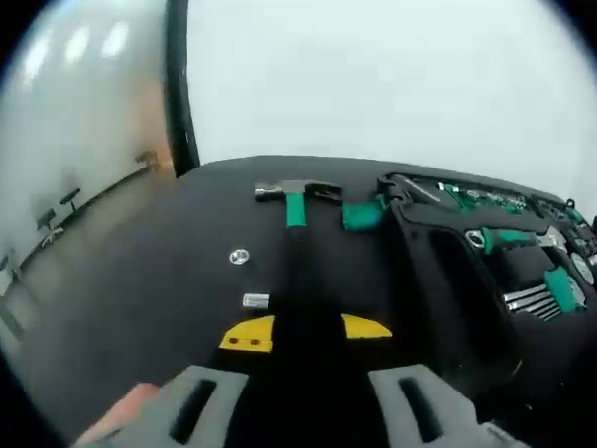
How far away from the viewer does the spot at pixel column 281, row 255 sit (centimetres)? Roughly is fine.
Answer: 17 cm
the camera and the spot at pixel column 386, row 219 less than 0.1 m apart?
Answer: Nope
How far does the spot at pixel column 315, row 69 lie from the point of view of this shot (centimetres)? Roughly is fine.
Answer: 35 cm
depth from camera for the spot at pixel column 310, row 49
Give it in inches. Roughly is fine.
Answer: 13 in
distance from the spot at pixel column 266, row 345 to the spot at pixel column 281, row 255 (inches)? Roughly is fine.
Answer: 4 in
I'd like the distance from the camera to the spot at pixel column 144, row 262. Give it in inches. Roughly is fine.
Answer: 7 in
